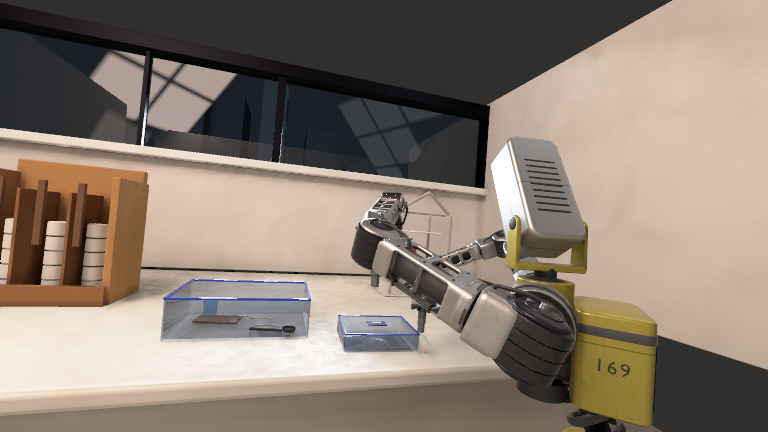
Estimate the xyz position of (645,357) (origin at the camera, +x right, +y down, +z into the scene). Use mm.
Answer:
(401, 217, 497)

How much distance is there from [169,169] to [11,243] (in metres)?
1.157

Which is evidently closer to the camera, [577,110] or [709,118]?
[709,118]

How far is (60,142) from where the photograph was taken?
208.0 centimetres

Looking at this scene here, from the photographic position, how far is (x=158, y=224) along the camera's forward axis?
2.321m

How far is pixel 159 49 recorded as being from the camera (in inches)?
90.34

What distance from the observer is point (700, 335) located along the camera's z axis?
140.6 cm

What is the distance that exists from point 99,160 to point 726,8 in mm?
3583

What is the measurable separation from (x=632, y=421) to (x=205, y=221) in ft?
8.460

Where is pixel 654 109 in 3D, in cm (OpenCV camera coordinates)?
(139.1, -54.8, 166.5)

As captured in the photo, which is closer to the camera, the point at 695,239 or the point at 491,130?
the point at 695,239

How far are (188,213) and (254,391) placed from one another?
1952 millimetres

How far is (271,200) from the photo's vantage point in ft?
8.342

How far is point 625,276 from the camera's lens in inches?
68.25

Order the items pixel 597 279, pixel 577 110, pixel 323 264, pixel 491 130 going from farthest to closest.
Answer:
pixel 491 130 > pixel 323 264 > pixel 577 110 > pixel 597 279

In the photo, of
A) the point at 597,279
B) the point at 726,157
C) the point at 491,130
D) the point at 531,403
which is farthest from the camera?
the point at 491,130

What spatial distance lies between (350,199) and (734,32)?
91.34 inches

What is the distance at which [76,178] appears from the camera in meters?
1.534

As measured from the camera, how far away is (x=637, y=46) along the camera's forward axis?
177.6 cm

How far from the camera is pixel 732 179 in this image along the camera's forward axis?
1.348 meters

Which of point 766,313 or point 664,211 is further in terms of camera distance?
point 664,211

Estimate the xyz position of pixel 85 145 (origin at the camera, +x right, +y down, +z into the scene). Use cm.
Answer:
(-195.4, -46.1, 211.8)

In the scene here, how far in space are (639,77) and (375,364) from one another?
6.575 feet
